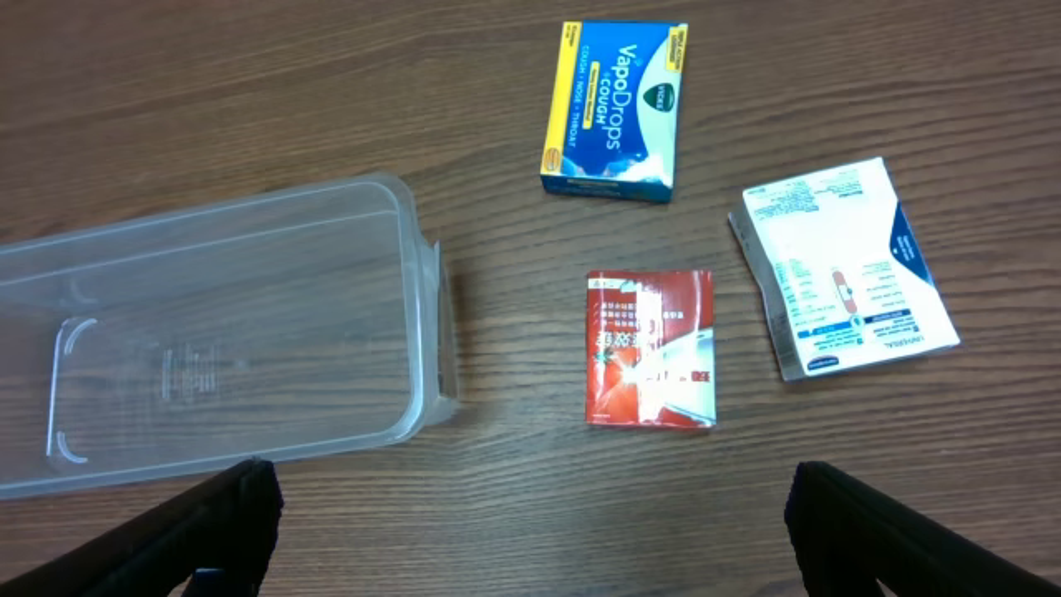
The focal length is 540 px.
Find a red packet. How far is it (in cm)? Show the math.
Location: (650, 307)
Edge pixels: (650, 272), (650, 425)
Size in pixels = 425 − 272 = 153 px
Physical size ≈ 8.5 cm
Depth = focal length × physical size / size in pixels = 540 × 8.5 / 153 = 30.0 cm
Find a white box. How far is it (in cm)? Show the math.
Location: (856, 314)
Edge pixels: (808, 174), (872, 362)
Size in pixels = √((872 − 808)² + (362 − 174)²) = 199 px
Physical size ≈ 10.7 cm
Depth = focal length × physical size / size in pixels = 540 × 10.7 / 199 = 29.0 cm
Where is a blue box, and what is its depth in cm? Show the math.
Location: (609, 151)
Edge pixels: (552, 101), (677, 113)
Size in pixels = √((677 − 552)² + (113 − 101)²) = 126 px
Physical size ≈ 7.8 cm
Depth = focal length × physical size / size in pixels = 540 × 7.8 / 126 = 33.4 cm
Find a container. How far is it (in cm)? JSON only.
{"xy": [226, 332], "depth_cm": 37.2}
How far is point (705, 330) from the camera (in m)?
0.293
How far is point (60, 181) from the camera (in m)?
0.425
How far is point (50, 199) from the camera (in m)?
0.422
